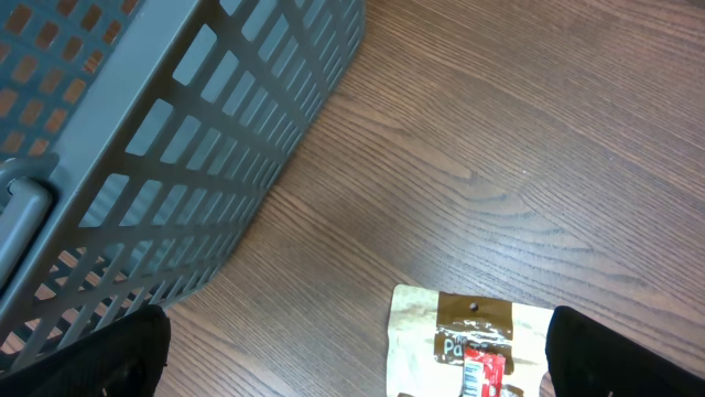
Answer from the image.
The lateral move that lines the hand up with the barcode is 106 millimetres right.
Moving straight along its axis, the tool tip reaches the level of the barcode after 144 millimetres.
